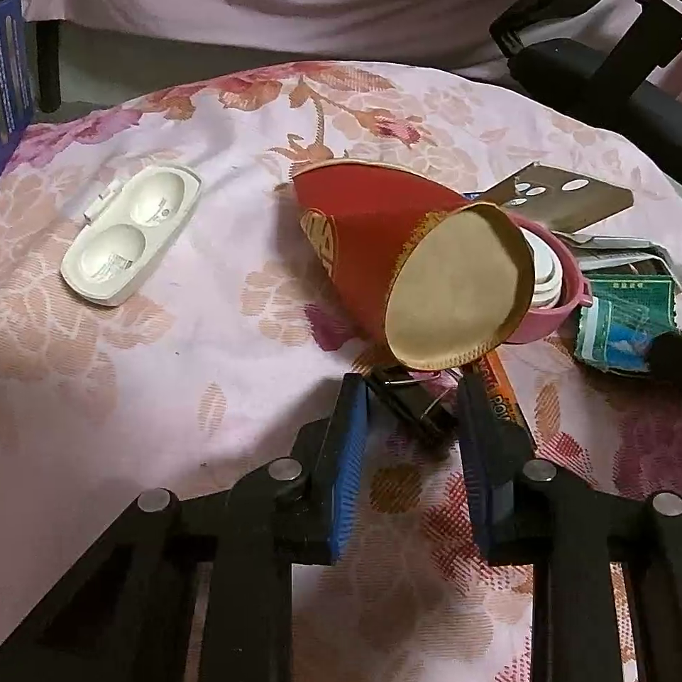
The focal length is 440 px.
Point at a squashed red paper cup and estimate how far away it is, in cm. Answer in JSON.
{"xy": [431, 269], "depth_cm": 11.6}
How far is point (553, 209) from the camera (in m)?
0.196
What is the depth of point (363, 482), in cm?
10.7
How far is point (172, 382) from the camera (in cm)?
10.5
